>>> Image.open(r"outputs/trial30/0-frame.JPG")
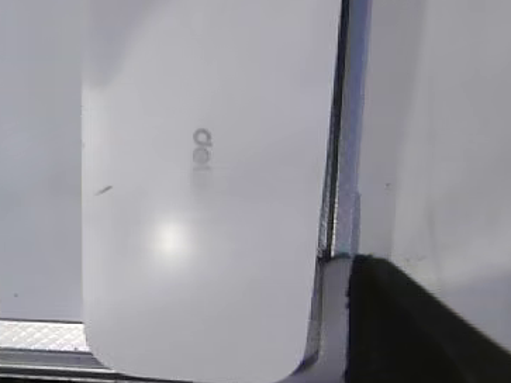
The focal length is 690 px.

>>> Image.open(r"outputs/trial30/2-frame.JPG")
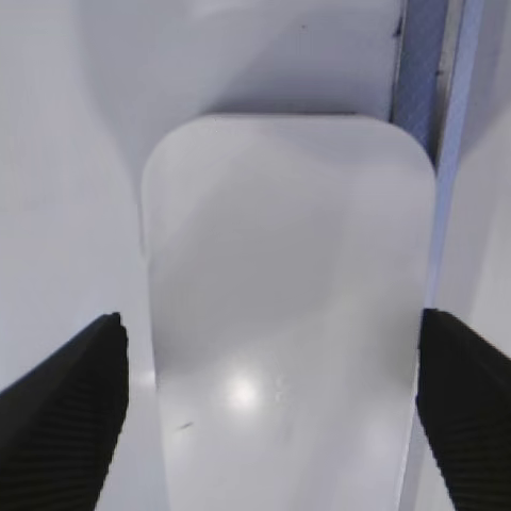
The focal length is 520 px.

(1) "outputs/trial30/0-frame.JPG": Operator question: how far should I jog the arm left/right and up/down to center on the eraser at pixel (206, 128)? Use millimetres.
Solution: 11 mm right, then 10 mm up
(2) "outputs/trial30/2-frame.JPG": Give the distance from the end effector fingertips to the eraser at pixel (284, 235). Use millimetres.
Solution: 26 mm
